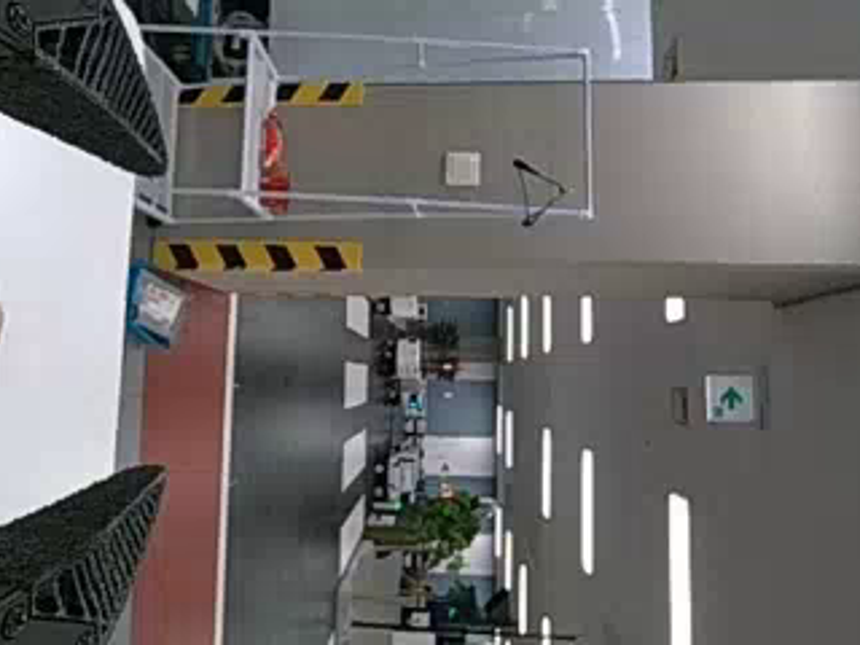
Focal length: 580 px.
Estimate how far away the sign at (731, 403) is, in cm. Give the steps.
Physical size ~ 23.7 cm
Opposite edges: (731, 374), (731, 423)
Apparent size = 423 - 374 = 49 px
Depth = focal length * physical size / apparent size = 580 * 23.7 / 49 = 280.5 cm
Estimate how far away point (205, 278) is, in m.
2.448
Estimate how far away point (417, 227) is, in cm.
211.1
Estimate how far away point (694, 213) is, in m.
2.027
